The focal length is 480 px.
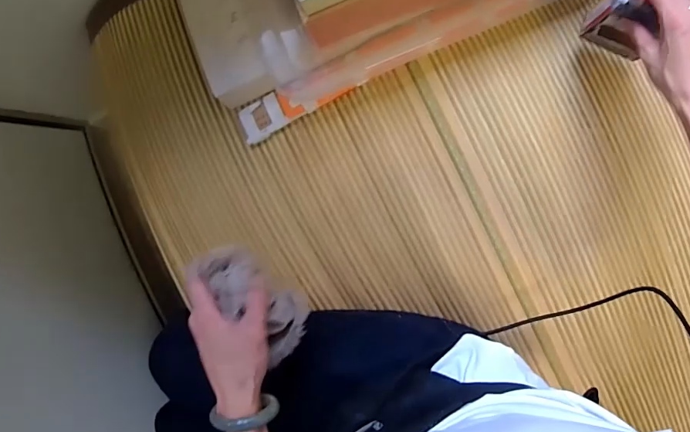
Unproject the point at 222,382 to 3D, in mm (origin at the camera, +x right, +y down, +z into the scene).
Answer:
(-114, 149, 399)

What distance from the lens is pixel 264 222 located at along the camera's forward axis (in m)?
0.615

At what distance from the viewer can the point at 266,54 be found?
544 millimetres

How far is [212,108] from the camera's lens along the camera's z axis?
0.591 m

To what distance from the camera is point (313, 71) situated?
55.8 cm

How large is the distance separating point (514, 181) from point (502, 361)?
226 millimetres

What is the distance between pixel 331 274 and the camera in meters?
0.631

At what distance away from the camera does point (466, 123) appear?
0.571 metres

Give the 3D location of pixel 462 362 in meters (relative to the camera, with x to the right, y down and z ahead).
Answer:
(0.126, 0.168, 0.509)

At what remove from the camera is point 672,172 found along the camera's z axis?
53.4cm

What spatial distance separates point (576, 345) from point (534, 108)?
33.7cm

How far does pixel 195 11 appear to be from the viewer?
553 millimetres

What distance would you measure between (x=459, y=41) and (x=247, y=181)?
12.81 inches

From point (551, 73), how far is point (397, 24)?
21.0 centimetres

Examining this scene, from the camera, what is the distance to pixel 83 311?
1.590m

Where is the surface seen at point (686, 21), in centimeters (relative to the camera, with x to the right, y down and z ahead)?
(30.5, -17.1, 32.2)
